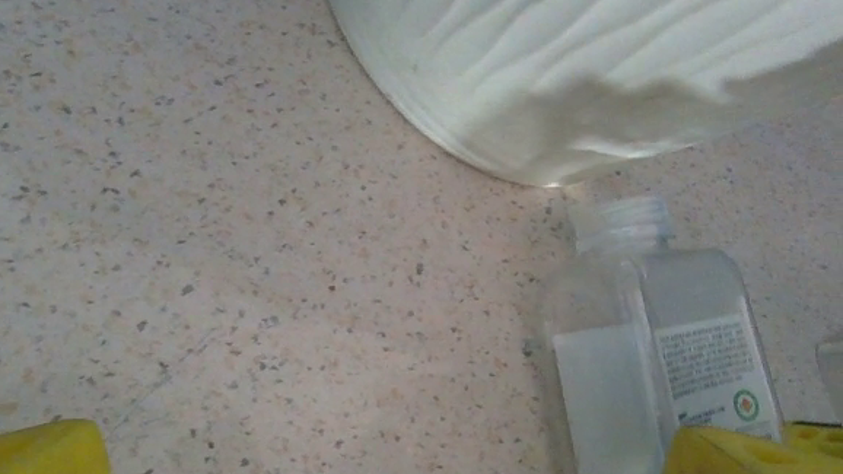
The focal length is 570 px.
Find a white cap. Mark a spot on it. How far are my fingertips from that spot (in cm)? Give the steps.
Where the fingertips would meet: pixel (383, 452), depth ≈ 9.3 cm
White cap: pixel (641, 216), depth ≈ 24.7 cm
Ahead = object depth − fingertip depth = 24.7 − 9.3 = 15.4 cm
Right of the fingertips ≈ 11.4 cm
Down from the fingertips ≈ -4.6 cm
Straight-line distance = √(ahead² + right² + down²) = √(15.4² + 11.4² + (-4.6)²) = 19.7 cm
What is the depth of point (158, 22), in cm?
21.3
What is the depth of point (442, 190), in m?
0.25
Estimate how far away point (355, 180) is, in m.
0.23
